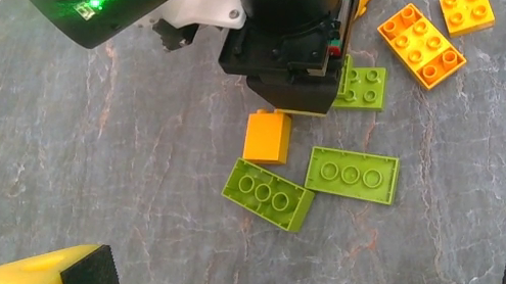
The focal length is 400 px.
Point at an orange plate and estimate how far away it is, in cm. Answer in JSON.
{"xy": [422, 47], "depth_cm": 28.5}
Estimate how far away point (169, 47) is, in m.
0.279
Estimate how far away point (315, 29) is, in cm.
22.0
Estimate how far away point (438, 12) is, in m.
0.309
